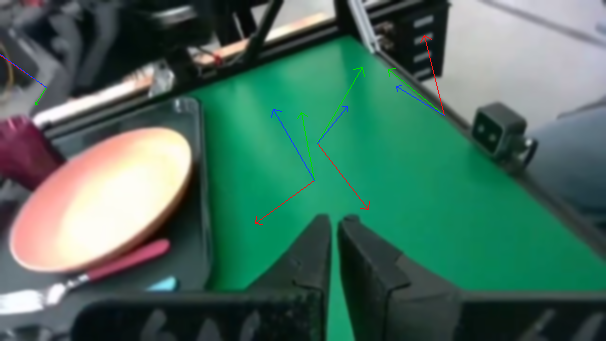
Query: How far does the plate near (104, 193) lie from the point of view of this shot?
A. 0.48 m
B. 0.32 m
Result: A.
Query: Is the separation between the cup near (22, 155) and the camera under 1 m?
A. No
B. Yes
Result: B.
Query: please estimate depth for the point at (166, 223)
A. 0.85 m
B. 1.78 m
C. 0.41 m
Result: C.
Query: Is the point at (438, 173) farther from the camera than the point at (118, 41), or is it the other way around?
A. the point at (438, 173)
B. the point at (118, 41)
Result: A.
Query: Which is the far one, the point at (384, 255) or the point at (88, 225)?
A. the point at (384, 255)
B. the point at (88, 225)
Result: B.
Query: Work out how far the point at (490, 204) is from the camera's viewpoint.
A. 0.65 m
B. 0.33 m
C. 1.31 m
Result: B.
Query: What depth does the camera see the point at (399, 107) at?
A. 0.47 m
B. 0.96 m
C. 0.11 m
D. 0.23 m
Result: A.
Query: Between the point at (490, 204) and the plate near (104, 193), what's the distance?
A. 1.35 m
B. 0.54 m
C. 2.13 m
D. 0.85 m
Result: B.
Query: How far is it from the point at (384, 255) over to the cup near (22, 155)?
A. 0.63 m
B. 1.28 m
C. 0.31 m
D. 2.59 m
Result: A.
